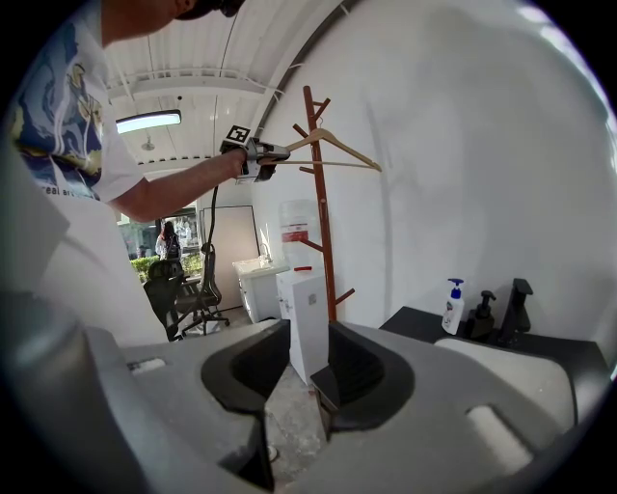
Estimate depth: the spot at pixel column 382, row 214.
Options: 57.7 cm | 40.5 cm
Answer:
57.7 cm
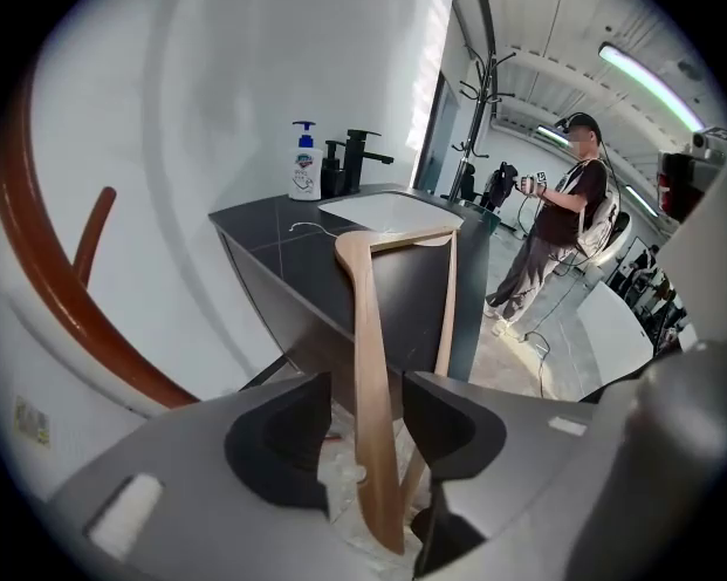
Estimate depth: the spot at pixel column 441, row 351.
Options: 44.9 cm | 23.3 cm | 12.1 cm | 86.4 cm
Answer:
12.1 cm
